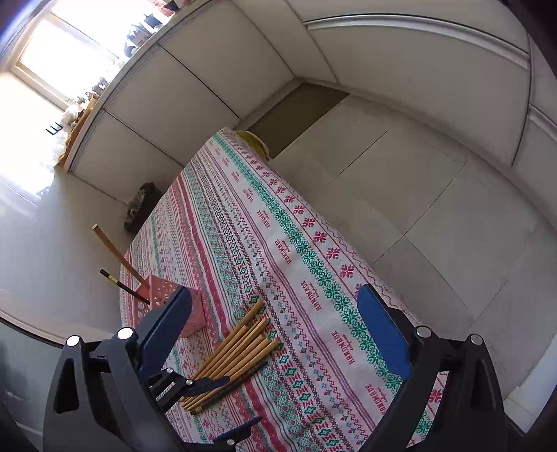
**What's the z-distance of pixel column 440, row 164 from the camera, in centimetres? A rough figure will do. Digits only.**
48

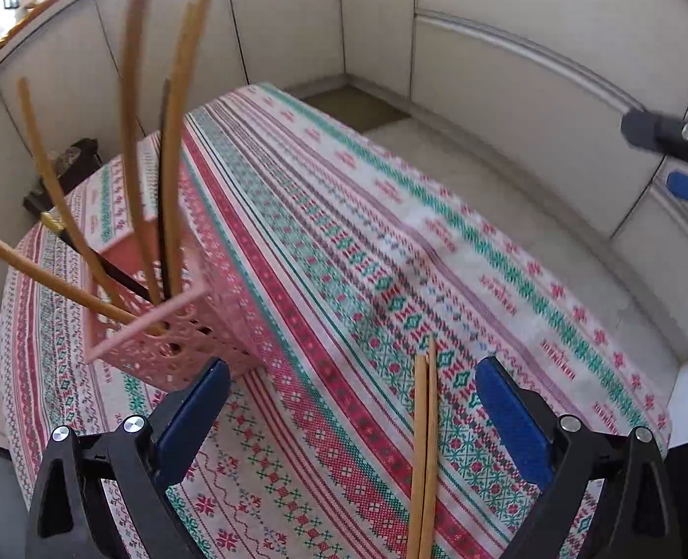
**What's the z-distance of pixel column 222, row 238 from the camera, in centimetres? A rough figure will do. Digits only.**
25

